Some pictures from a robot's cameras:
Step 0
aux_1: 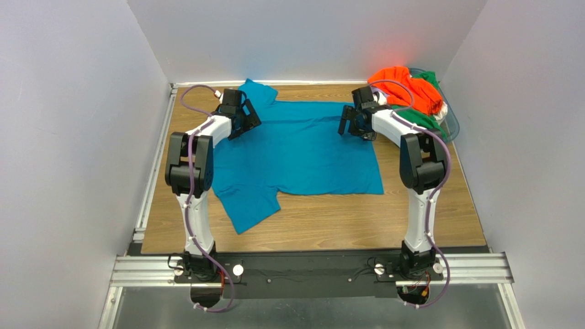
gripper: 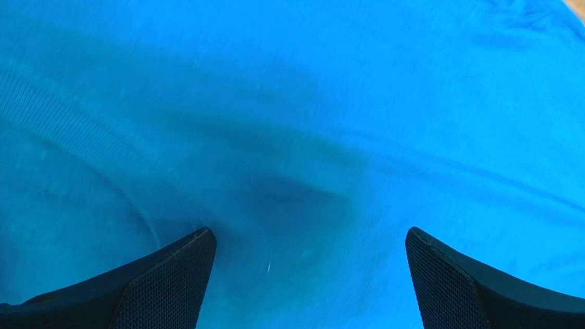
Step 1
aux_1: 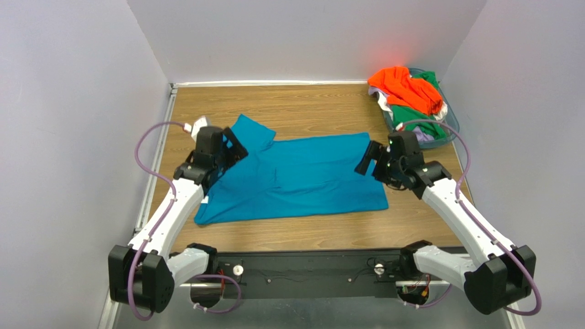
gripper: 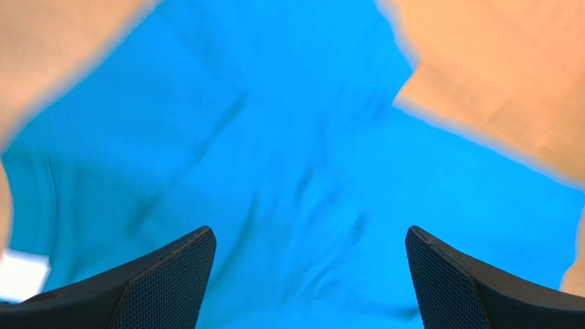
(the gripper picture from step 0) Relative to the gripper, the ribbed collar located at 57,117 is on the left.
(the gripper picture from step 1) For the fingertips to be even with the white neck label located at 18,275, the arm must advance 0.8 inches.
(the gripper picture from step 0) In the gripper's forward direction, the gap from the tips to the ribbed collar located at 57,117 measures 0.8 inches.
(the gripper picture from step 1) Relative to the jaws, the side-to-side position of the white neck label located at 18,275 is 7.7 inches to the left.
